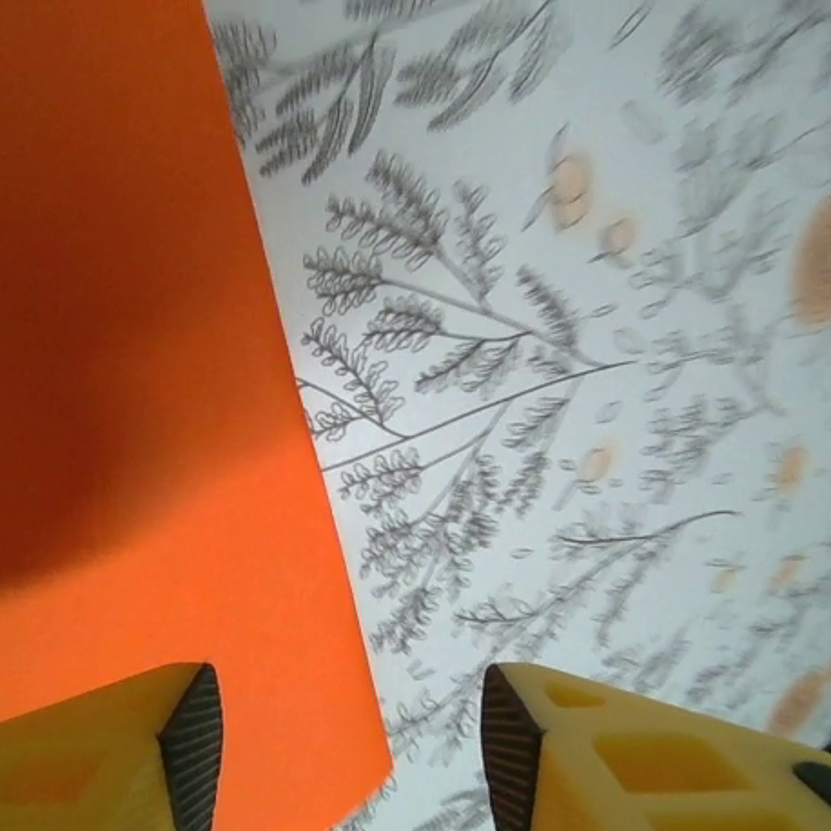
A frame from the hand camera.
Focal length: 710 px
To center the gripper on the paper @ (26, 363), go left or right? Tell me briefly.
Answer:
Left!
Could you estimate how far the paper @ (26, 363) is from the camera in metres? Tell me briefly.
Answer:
0.095 m from the camera.
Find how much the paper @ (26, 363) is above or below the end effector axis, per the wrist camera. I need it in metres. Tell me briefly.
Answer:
0.039 m up in the wrist view.
